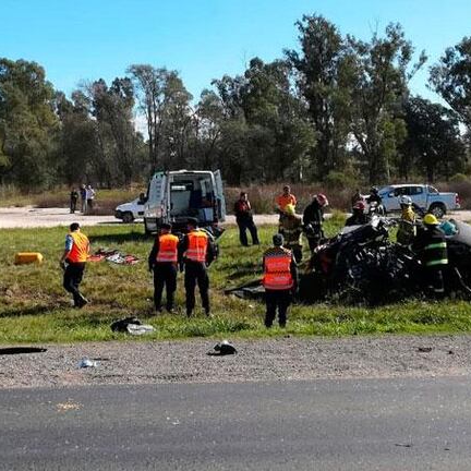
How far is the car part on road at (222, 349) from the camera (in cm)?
905.5
